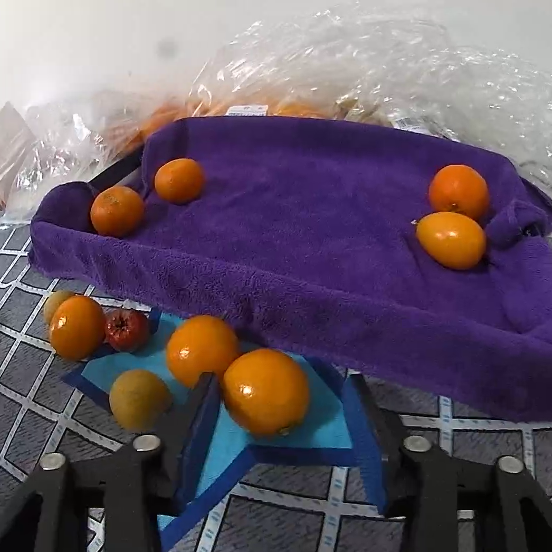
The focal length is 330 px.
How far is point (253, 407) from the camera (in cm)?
10.3
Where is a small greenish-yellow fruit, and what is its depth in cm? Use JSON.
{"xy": [139, 397], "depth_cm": 11.6}
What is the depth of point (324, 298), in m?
0.121
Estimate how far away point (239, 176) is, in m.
0.254
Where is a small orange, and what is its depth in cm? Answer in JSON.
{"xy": [265, 386], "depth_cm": 10.4}
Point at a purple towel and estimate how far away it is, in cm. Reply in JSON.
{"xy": [297, 245], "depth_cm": 19.1}
